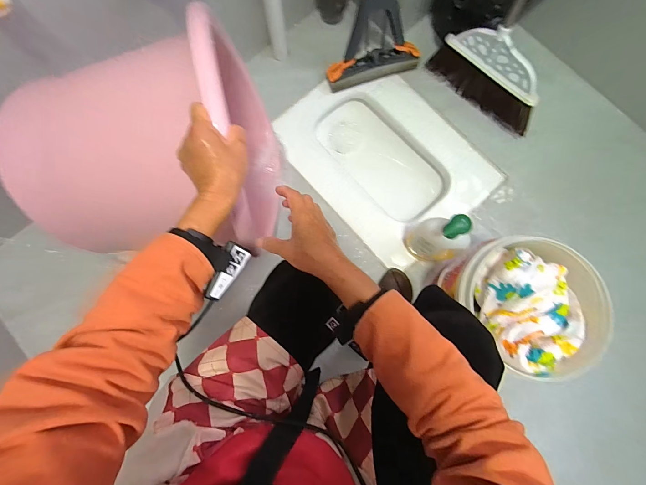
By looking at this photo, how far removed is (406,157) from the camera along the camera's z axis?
949mm

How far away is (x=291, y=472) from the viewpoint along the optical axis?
331 millimetres

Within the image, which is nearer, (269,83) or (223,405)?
(223,405)

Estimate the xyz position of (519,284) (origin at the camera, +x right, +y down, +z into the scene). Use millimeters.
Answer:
(371, 79, 560)

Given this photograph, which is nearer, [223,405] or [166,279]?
[166,279]

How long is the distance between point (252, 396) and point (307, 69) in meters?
0.974

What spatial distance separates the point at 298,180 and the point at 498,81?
24.94 inches

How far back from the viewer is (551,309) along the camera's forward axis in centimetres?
57.5

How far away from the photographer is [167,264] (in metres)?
0.274

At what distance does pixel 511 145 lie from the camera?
2.846 ft

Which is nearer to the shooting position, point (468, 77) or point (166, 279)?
point (166, 279)

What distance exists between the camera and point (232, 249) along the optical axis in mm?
340

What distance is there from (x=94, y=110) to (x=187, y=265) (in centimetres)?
53.2

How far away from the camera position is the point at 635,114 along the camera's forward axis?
33.98 inches

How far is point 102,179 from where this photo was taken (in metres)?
0.638

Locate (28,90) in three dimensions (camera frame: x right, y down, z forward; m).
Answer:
(-0.493, -0.254, 0.495)

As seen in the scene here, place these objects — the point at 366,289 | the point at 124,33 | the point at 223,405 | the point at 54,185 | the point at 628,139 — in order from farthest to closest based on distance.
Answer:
1. the point at 628,139
2. the point at 124,33
3. the point at 54,185
4. the point at 223,405
5. the point at 366,289

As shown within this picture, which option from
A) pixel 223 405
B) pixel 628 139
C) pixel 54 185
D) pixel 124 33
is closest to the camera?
pixel 223 405

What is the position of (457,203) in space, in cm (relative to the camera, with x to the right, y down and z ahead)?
(40.8, -11.8, 89.8)

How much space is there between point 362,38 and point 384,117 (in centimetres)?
22.3

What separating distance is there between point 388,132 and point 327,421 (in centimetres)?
83.5

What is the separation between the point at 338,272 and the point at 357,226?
0.618m

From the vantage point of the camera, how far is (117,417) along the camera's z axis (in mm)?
227
